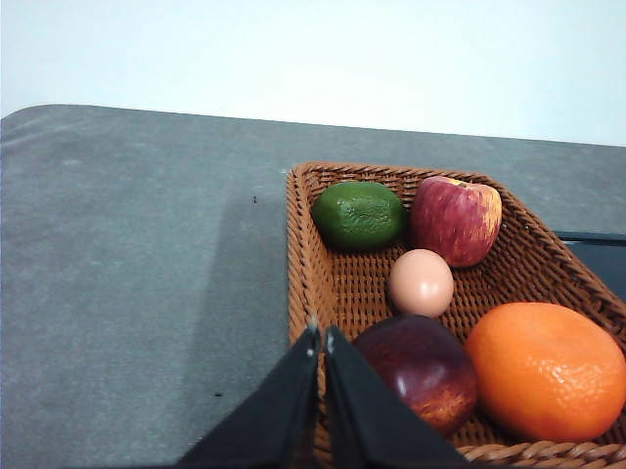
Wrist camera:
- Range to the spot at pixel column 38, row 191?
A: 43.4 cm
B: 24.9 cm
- A
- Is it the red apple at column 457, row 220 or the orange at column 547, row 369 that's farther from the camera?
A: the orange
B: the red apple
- B
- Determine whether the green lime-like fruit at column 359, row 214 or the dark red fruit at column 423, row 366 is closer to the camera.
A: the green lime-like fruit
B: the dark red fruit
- B
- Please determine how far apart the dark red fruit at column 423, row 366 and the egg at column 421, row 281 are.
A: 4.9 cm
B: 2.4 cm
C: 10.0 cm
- C
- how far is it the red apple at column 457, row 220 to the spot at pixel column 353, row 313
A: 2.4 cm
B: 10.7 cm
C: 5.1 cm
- B
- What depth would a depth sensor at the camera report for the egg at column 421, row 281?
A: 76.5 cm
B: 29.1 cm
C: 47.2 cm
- B
